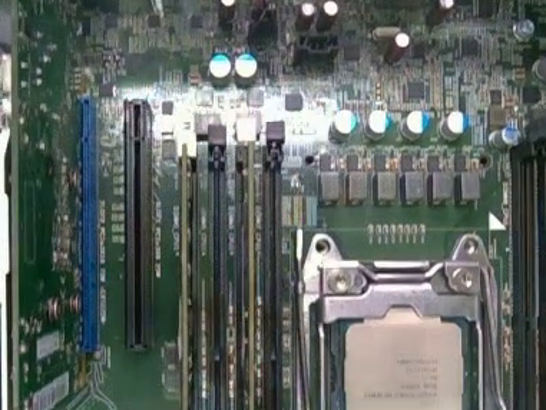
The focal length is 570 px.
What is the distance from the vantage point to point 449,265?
21.2 centimetres

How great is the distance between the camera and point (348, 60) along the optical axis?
22.3cm

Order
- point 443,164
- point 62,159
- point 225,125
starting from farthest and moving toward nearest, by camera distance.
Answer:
point 443,164 > point 225,125 > point 62,159

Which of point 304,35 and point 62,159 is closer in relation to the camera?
point 62,159

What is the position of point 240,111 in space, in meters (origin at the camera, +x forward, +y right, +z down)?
(0.217, -0.013, -0.035)

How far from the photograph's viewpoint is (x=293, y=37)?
22.2 centimetres

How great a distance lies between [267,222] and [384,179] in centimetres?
4.5

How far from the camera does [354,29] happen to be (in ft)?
0.74

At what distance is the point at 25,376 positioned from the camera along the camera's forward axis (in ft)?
0.45

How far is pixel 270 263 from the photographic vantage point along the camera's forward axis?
0.21 metres

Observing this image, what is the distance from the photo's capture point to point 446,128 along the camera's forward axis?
0.711 ft

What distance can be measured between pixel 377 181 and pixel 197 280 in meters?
0.07

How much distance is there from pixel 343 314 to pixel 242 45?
0.11 meters

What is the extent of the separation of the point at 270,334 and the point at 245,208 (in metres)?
0.05

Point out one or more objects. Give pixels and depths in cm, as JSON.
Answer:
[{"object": "processor socket", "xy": [404, 374], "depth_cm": 20.4}]

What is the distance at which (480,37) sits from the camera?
22.9 cm

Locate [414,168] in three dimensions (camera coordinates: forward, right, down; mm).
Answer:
(220, 53, -13)

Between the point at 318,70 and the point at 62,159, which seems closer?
the point at 62,159
